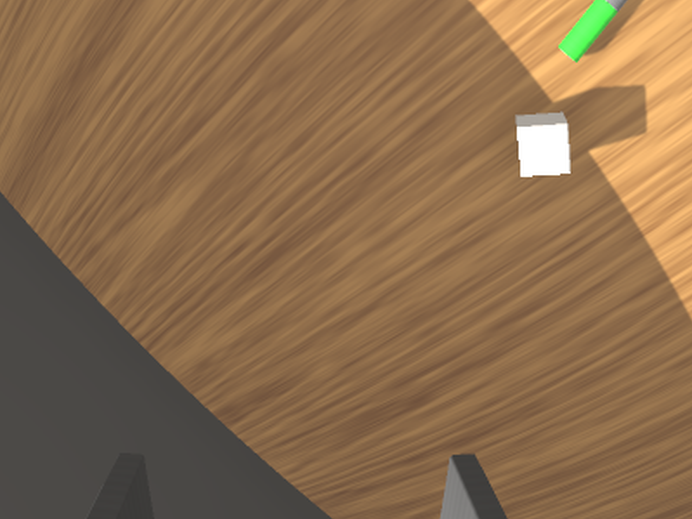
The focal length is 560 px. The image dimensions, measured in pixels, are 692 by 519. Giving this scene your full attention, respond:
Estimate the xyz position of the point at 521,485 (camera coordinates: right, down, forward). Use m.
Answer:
(0.166, 0.209, 0.472)

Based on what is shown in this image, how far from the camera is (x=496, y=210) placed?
35.6cm

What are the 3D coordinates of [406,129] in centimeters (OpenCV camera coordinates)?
(3.9, -8.3, 34.6)

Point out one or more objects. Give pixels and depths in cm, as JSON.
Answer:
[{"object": "battery", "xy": [594, 21], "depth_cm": 27.0}, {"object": "cube", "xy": [543, 144], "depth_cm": 29.8}]

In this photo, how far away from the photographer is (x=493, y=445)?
1.497 feet

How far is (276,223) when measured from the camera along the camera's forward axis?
40.5cm

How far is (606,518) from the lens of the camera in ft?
1.536

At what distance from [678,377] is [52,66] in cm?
55.8

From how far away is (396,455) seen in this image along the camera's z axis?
493 millimetres

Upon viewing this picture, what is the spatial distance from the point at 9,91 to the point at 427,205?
37.0cm

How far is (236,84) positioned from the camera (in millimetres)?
360

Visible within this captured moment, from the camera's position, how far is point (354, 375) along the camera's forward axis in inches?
18.02

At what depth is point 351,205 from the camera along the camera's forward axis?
383 millimetres
